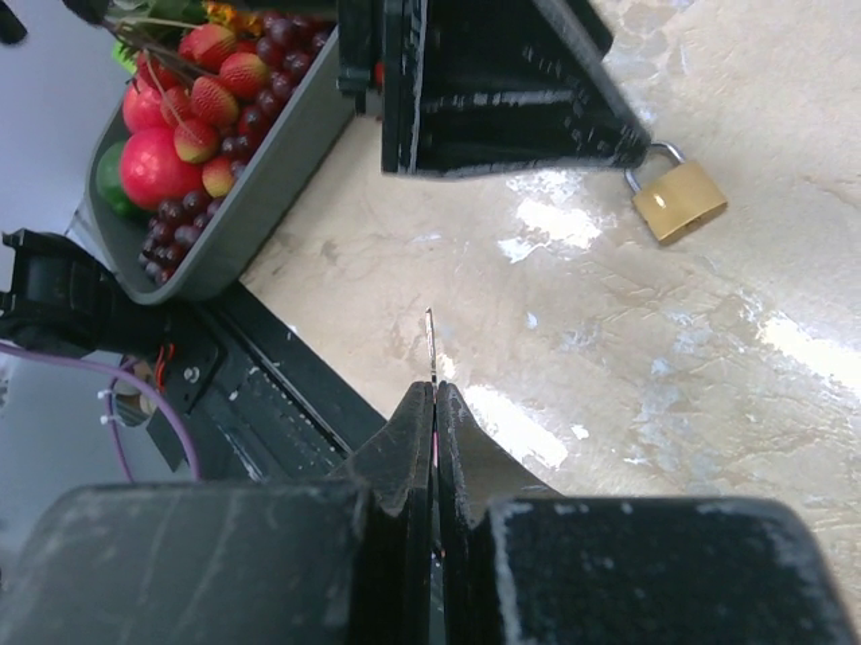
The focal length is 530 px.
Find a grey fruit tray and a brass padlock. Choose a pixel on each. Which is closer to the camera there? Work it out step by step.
Grey fruit tray: pixel (306, 131), depth ~ 39.9 cm
Brass padlock: pixel (682, 198), depth ~ 26.8 cm
Depths: 26.8 < 39.9
Answer: brass padlock
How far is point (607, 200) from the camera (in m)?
0.303
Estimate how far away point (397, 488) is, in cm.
7.7
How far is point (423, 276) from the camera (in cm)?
36.4
